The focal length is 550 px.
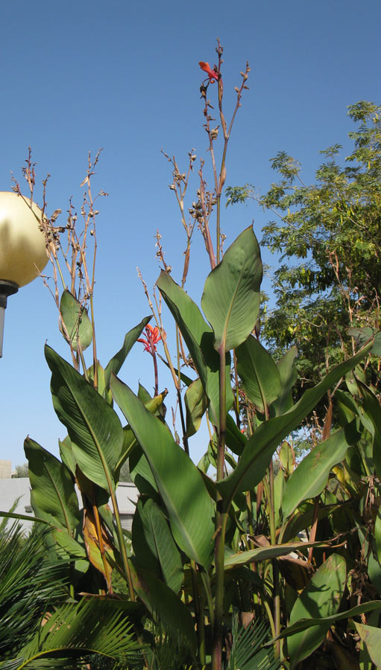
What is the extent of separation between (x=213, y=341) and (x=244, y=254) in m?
0.24

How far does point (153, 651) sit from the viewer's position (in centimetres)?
117

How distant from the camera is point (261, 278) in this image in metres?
1.24

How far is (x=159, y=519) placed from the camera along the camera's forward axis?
124 centimetres

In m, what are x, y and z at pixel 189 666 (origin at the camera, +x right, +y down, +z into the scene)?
(0.00, 0.73, 1.21)

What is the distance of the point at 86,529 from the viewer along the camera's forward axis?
4.84ft

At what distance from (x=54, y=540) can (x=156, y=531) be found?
1.58 ft

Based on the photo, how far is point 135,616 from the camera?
1.26 metres

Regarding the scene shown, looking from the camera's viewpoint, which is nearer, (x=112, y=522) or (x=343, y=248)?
(x=112, y=522)

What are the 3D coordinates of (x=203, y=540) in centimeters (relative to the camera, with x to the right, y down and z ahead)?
(3, 45, 120)

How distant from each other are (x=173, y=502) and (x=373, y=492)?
0.63m

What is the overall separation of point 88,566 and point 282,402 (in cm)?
68

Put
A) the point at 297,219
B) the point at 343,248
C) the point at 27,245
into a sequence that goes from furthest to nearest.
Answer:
1. the point at 297,219
2. the point at 343,248
3. the point at 27,245

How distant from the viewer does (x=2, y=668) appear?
927 mm

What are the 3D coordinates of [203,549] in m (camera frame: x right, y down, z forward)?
(0.03, 0.46, 1.19)

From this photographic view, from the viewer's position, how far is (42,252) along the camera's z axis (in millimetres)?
2859

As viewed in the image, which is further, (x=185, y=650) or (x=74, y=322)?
(x=74, y=322)

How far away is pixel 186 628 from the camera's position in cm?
120

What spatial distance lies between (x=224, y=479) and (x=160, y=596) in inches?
12.7

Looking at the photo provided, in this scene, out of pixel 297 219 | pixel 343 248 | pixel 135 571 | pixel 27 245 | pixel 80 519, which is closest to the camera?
pixel 135 571

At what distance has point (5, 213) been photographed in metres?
2.81

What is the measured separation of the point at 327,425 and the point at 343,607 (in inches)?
21.0

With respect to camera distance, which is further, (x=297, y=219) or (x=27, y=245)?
(x=297, y=219)
